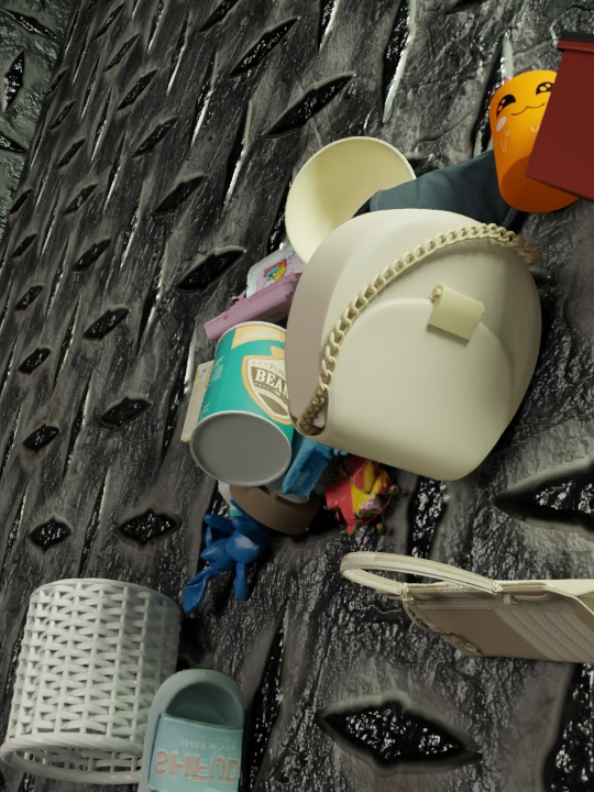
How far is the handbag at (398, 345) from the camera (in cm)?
83.5
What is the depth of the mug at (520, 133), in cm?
87.6
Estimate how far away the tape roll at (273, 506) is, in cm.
105.6
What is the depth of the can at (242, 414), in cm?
103.1
